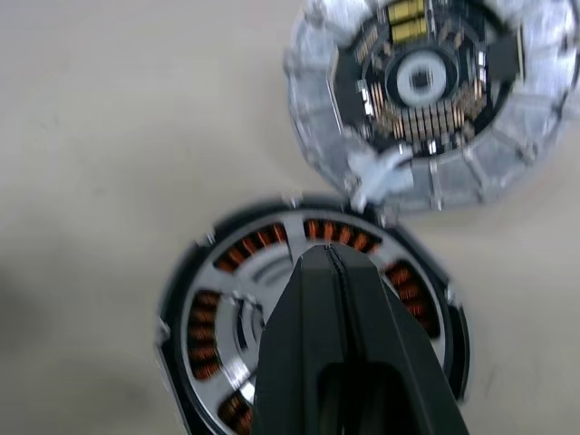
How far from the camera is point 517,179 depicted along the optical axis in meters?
0.12

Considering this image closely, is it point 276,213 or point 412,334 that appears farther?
point 276,213

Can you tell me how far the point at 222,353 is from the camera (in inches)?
4.47

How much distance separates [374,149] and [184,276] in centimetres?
7.8

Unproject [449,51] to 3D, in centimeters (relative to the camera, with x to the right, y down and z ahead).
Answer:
(5.3, -5.4, 11.5)

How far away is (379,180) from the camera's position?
0.13 metres

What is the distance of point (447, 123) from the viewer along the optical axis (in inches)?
4.75

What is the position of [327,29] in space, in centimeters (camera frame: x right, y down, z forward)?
(1.4, -6.3, 11.9)

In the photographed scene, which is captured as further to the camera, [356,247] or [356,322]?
[356,247]

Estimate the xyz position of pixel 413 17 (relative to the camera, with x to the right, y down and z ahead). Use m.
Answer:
(0.041, -0.064, 0.114)

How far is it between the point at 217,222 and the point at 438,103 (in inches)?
3.53

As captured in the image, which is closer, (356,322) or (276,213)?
(356,322)

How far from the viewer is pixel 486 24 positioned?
0.357 feet

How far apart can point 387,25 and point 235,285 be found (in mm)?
100

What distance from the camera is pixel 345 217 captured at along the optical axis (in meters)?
0.13

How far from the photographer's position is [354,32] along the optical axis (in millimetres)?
118

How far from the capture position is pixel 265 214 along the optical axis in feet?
0.41

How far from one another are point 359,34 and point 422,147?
43 millimetres

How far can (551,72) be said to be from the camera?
0.11m

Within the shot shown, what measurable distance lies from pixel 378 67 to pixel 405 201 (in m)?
0.05
